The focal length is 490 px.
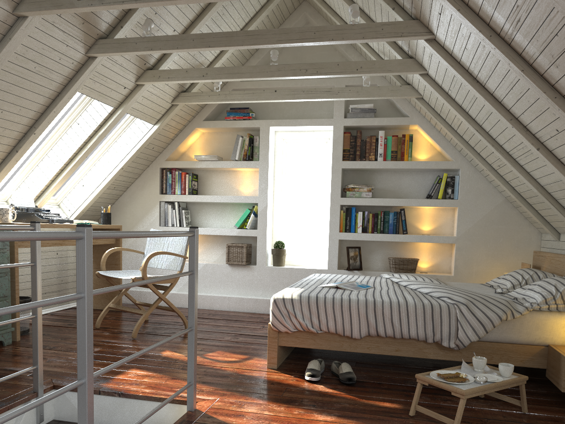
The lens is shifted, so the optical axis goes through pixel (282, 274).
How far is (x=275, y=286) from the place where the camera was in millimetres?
4709

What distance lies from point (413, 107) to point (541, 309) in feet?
7.91

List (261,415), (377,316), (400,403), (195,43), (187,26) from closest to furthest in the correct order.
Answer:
(261,415) < (400,403) < (377,316) < (195,43) < (187,26)

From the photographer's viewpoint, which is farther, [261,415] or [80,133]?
[80,133]

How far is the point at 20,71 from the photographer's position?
9.20 ft

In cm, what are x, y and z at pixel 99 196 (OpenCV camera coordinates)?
(-173, -74, 458)

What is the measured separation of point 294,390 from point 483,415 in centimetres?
91

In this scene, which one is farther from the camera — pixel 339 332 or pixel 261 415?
pixel 339 332

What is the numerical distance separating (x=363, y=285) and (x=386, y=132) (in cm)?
206

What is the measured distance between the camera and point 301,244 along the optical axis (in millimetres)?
4982

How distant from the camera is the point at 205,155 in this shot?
15.4 feet

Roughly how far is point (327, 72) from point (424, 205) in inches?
62.7

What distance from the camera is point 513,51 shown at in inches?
79.4

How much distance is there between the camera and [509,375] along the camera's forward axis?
2.23 m

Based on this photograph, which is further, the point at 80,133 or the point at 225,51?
the point at 225,51

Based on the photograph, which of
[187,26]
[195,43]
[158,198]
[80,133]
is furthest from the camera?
[158,198]

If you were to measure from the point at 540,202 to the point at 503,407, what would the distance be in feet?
5.84

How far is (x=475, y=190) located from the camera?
4.22 m

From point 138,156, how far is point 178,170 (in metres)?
0.47

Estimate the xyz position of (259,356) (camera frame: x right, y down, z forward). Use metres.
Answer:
(-0.15, 0.52, 3.13)

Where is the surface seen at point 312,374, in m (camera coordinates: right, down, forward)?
(0.16, 0.54, 2.63)

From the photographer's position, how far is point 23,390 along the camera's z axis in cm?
237

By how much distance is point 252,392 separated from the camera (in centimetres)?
245
